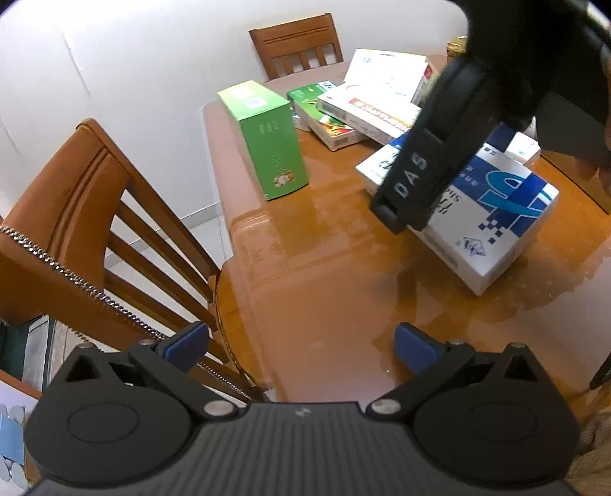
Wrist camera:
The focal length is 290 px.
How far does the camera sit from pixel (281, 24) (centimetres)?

around 78.5 cm

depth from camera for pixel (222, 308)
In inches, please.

around 23.0 in

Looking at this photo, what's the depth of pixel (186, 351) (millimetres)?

around 107 mm

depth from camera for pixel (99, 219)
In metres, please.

around 0.322 m

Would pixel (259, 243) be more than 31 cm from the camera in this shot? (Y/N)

N

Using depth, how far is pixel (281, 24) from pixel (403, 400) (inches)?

around 45.7 in

